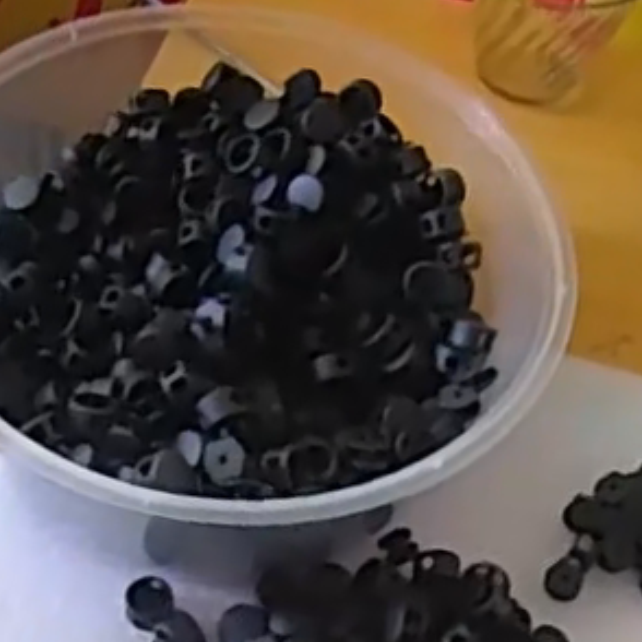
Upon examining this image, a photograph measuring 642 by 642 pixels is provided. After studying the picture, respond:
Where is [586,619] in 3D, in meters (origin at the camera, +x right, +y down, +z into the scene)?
(0.098, 0.111, 0.498)

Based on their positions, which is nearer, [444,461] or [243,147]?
[444,461]

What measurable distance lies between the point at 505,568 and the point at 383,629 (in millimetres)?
59

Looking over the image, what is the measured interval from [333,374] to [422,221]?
0.257 feet

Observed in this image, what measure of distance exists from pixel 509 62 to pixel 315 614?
33.8 centimetres

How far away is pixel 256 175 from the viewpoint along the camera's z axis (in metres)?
0.543

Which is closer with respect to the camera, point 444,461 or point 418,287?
point 444,461

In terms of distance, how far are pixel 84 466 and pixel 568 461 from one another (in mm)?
208

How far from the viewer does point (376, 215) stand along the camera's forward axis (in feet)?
1.770

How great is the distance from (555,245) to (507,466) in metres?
0.095

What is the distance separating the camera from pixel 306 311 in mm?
522

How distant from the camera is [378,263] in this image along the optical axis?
535mm

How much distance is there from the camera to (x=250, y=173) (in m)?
0.543

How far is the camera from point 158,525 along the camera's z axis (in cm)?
48.0

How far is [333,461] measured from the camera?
45.9cm

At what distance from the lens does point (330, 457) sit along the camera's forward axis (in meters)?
0.461

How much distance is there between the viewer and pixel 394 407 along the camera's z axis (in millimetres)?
501

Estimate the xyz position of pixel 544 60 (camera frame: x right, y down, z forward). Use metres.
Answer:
(0.118, -0.138, 0.696)

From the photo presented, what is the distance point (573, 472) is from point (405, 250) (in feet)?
0.366

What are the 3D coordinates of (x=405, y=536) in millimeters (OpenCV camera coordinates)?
(31, 81, 502)
